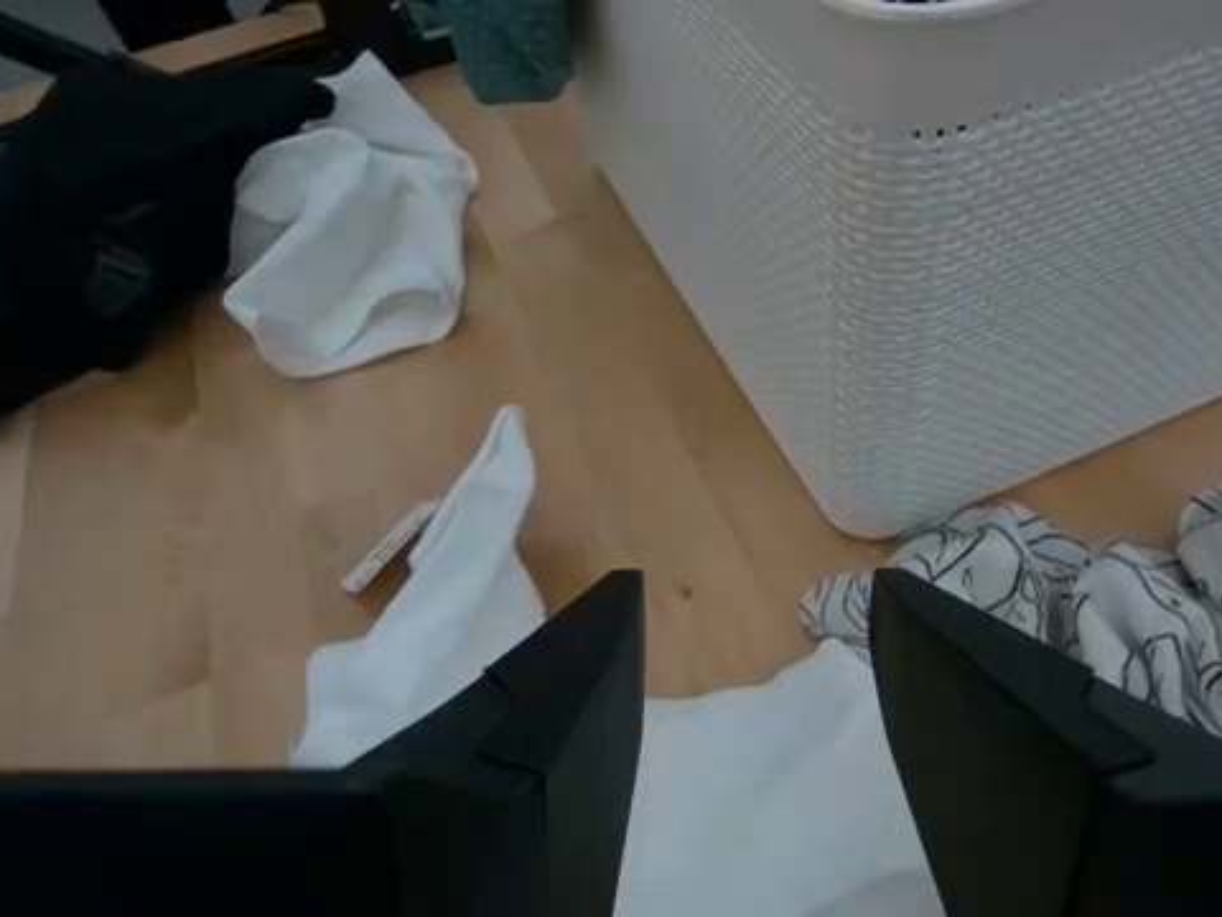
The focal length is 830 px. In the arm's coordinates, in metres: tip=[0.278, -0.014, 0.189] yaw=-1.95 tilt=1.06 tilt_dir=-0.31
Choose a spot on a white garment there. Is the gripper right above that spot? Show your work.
White garment there: pixel (770, 831)
Where the gripper would land: (793, 895)
Error right in the image ≈ -0.005 m
Error up in the image ≈ 0.018 m
Image right, in the arm's axes = (cos(yaw), sin(yaw)) = (cos(-1.95), sin(-1.95)) = (-0.370, -0.929)
Image up, in the arm's axes = (-sin(yaw), cos(yaw)) = (0.929, -0.370)
Move = error right · image right + error up · image up = -0.005 · (-0.370, -0.929) + 0.018 · (0.929, -0.370) = (0.019, -0.002) m
Goal = tip + move = (0.278, -0.014) + (0.019, -0.002) = (0.297, -0.016) m
Length of the move = √(0.019² + (-0.002)²) = 0.019 m
Lined up (within 0.02 m)? 0.019 < 0.02, so yes
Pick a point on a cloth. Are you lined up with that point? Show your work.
Cloth: pixel (352, 192)
Where the gripper would land: (793, 895)
Error right in the image ≈ -0.210 m
Error up in the image ≈ 0.350 m
Image right, in the arm's axes = (cos(yaw), sin(yaw)) = (cos(-1.95), sin(-1.95)) = (-0.370, -0.929)
Image up, in the arm's axes = (-sin(yaw), cos(yaw)) = (0.929, -0.370)
Move = error right · image right + error up · image up = -0.210 · (-0.370, -0.929) + 0.350 · (0.929, -0.370) = (0.403, 0.066) m
Goal = tip + move = (0.278, -0.014) + (0.403, 0.066) = (0.681, 0.052) m
Length of the move = √(0.403² + 0.066²) = 0.408 m
Lined up (within 0.02 m)? 0.408 ≥ 0.02, so no
